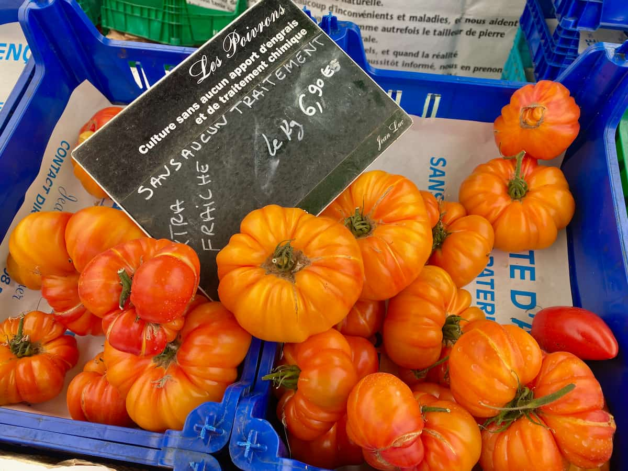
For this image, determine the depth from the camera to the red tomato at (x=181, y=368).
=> Approx. 423 mm
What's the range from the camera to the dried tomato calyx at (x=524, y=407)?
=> Approx. 378 mm
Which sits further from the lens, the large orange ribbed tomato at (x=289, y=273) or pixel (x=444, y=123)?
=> Pixel (x=444, y=123)
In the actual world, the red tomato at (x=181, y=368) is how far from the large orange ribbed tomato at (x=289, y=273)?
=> Approx. 109 mm
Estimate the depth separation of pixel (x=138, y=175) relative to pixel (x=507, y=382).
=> Approx. 73 mm
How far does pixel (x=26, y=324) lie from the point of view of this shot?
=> Approx. 486 mm
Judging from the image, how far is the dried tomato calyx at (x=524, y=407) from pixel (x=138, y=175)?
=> Approx. 324 mm
